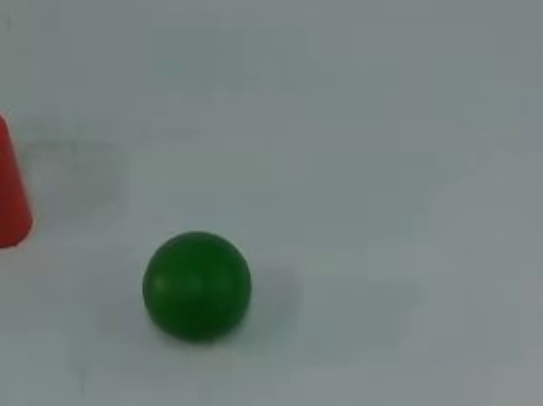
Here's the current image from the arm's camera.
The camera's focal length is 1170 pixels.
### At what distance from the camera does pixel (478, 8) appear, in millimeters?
Around 618 mm.

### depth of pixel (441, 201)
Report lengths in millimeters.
Around 527 mm.

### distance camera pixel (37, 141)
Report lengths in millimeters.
Around 554 mm.

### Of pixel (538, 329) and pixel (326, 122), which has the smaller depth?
Pixel (538, 329).

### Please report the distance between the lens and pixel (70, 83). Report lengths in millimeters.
Around 582 mm.

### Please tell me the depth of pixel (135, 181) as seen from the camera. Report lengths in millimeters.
Around 536 mm.

